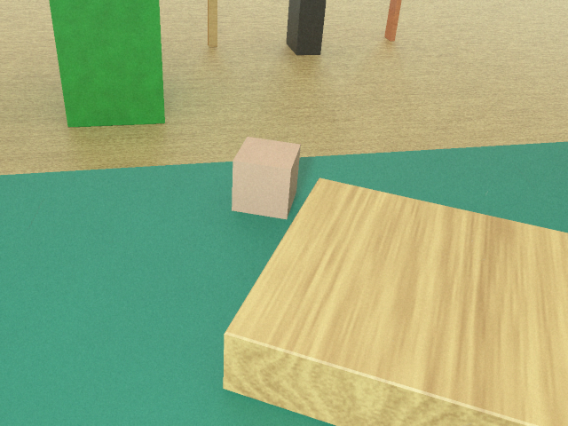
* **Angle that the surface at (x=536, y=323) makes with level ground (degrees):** 0
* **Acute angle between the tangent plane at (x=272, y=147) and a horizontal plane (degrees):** 0
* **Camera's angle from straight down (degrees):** 57
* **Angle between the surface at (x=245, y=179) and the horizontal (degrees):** 90
